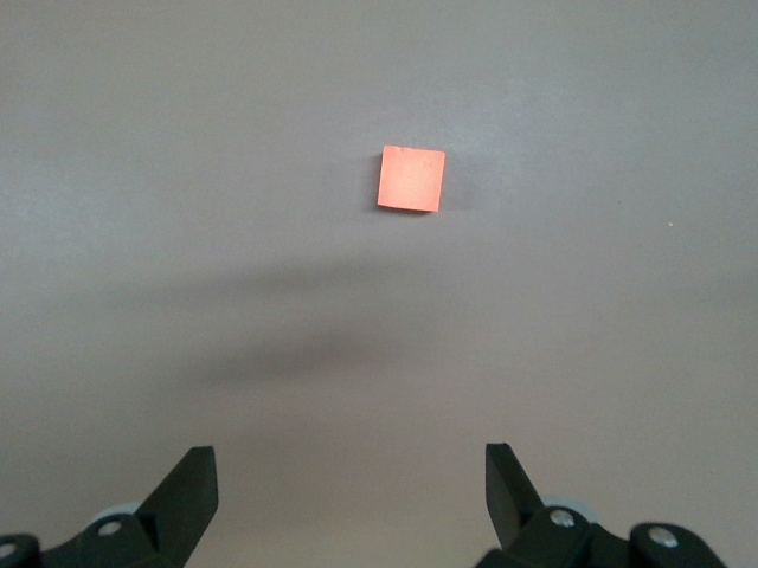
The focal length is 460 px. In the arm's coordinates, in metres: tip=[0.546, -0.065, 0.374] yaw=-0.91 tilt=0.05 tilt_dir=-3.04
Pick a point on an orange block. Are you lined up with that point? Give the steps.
Orange block: pixel (411, 170)
Where the gripper would land: (378, 285)
Gap right in the image ≈ 0.036 m
Gap up in the image ≈ 0.126 m
Image right, in the arm's axes = (cos(yaw), sin(yaw)) = (cos(-0.91), sin(-0.91)) = (0.614, -0.790)
Image up, in the arm's axes = (-sin(yaw), cos(yaw)) = (0.790, 0.614)
Move = gap right × image right + gap up × image up = 0.036 × (0.614, -0.790) + 0.126 × (0.790, 0.614) = (0.122, 0.049) m
Target = tip + move = (0.546, -0.065) + (0.122, 0.049) = (0.668, -0.016) m
Distance to move = √(0.122² + 0.049²) = 0.131 m
Lined up (within 0.02 m)? 0.131 ≥ 0.02, so no
